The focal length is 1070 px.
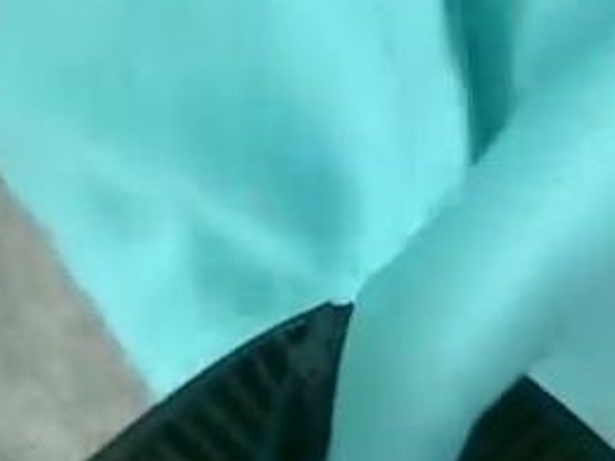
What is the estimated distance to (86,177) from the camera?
17.3 centimetres

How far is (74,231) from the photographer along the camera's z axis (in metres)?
0.181

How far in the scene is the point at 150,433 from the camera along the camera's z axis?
0.110 meters

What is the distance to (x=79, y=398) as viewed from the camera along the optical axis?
0.667ft

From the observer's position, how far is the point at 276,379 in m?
0.121

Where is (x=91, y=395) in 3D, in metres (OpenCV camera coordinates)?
(-0.038, 0.030, 0.203)

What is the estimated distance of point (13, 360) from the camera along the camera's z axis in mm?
201

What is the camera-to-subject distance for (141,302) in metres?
0.184

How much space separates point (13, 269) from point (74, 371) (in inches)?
0.87

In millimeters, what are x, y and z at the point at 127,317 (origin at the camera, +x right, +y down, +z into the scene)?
(-30, 14, 188)

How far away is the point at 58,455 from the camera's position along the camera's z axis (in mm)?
210

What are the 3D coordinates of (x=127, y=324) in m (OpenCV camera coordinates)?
(-0.030, 0.016, 0.189)

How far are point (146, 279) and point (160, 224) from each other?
1.1 cm

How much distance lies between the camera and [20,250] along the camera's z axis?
0.191 m
